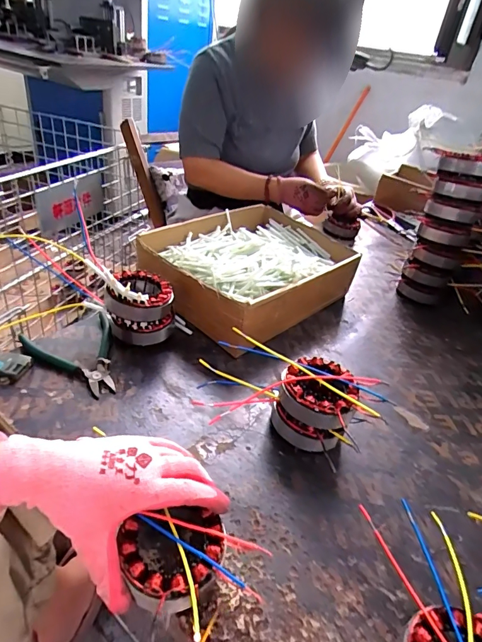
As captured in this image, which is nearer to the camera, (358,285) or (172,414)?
(172,414)

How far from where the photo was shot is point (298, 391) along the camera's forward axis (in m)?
0.43

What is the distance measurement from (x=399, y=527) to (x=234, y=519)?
0.17 meters

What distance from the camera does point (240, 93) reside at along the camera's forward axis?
88.9 cm

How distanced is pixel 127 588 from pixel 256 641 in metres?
0.11

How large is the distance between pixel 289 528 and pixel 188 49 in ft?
6.68

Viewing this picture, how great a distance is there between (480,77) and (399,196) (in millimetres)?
992

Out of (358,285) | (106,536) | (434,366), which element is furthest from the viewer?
(358,285)

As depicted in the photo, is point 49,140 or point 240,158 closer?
point 240,158

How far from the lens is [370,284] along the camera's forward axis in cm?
81.7

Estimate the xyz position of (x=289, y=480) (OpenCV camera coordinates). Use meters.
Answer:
(0.052, 0.169, 0.430)

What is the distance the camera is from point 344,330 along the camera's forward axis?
673 millimetres

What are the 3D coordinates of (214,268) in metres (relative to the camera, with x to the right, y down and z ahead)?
(-0.037, -0.074, 0.582)

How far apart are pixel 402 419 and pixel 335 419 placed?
0.514 feet

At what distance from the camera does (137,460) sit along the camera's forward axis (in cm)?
32.8

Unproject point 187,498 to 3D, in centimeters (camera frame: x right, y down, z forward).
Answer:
(-4.3, 14.4, 33.0)

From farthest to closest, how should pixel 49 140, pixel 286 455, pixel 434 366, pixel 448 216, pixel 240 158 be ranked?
pixel 49 140 > pixel 240 158 > pixel 448 216 > pixel 434 366 > pixel 286 455

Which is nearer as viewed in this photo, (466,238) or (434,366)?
(434,366)

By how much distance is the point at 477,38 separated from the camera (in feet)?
5.12

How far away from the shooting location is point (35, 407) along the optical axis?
458 millimetres

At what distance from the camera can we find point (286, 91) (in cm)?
94.9

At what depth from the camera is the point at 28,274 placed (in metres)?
1.03

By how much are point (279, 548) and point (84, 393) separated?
0.28 metres
